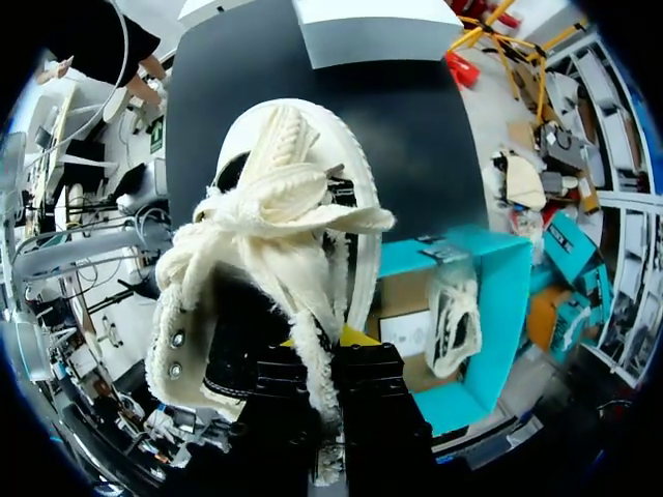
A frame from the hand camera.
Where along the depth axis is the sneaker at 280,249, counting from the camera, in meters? about 0.085 m
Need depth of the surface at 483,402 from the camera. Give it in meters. about 0.315 m
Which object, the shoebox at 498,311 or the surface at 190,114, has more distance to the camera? the surface at 190,114
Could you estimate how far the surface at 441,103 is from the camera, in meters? about 0.339 m
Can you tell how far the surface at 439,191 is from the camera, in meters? about 0.370 m
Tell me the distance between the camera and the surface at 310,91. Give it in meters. about 0.349 m
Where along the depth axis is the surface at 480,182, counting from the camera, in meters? about 0.361 m
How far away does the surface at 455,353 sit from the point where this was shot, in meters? about 0.341 m
